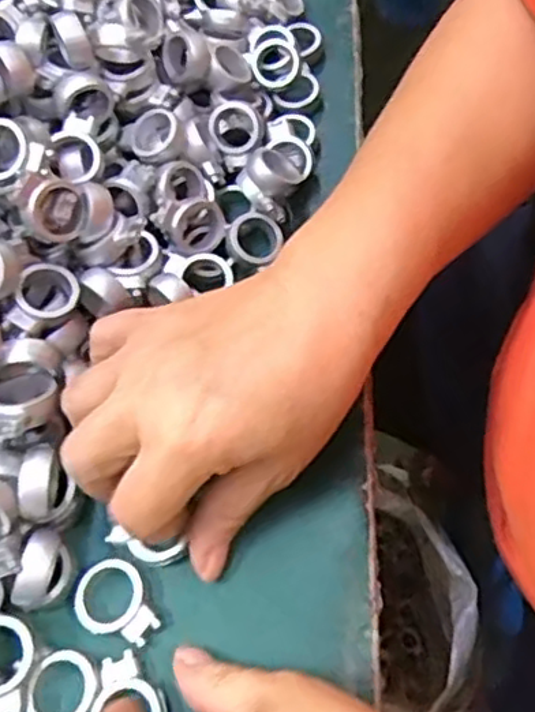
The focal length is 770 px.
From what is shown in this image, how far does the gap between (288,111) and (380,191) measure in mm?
115

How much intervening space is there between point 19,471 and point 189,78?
0.19 m

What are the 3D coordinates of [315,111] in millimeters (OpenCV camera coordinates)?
(25, -128, 391)

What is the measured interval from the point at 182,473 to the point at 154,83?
0.19m

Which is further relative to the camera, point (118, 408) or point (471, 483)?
point (471, 483)

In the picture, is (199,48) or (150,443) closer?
(150,443)

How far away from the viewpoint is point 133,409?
28.3 cm

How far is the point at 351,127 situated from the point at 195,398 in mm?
190

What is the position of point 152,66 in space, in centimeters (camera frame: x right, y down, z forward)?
(-5.5, -13.7, 35.7)

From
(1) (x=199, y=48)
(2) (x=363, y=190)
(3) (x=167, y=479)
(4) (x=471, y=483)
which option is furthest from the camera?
(4) (x=471, y=483)

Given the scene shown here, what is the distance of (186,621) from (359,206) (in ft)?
0.56

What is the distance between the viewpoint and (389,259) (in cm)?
28.3

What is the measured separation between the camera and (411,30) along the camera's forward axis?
3.854 feet

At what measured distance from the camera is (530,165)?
309mm

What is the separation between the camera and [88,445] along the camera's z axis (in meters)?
0.29

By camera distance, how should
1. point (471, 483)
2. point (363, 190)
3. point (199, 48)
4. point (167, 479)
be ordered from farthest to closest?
point (471, 483)
point (199, 48)
point (363, 190)
point (167, 479)

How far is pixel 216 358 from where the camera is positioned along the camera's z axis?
27.7 cm

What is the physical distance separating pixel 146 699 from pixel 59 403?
0.11 m

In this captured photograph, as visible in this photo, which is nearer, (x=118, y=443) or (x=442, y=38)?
(x=118, y=443)

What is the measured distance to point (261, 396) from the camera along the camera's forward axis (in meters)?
0.27

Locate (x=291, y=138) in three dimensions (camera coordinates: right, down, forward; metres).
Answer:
(0.011, -0.107, 0.370)

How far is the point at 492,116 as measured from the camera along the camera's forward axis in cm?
29.6

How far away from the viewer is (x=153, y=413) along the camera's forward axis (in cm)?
27.5
